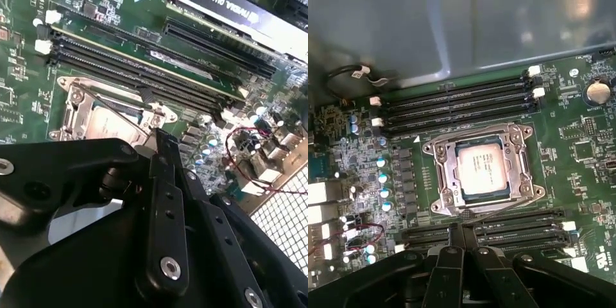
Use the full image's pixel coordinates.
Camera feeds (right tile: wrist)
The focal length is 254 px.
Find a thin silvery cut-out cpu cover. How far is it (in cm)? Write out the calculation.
Position in the image: (517, 169)
Opposite edges: (474, 131), (489, 211)
Span in the image = sqrt((489 - 474)^2 + (211 - 131)^2) = 81 px
Real span ≈ 7.4 cm
Distance = focal length * real span / span in the image = 254 * 7.4 / 81 = 23.2 cm
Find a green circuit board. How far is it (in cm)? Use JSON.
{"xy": [596, 153], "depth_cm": 22.3}
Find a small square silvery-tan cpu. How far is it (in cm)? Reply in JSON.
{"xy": [486, 166], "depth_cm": 22.5}
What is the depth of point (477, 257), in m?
0.11
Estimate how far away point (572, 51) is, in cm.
22.8
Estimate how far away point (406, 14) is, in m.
0.15
